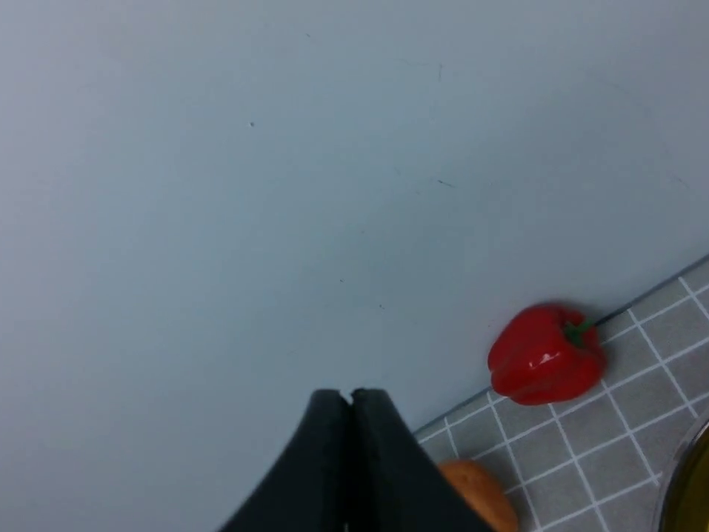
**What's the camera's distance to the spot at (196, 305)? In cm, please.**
46

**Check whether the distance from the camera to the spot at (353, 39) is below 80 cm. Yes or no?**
yes

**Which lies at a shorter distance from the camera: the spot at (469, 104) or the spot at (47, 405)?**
spot at (469, 104)

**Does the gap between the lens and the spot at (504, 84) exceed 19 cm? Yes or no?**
yes

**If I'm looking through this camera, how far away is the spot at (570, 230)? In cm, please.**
51

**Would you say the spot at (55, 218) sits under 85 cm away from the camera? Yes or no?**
yes

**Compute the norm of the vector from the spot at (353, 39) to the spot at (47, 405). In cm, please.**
34

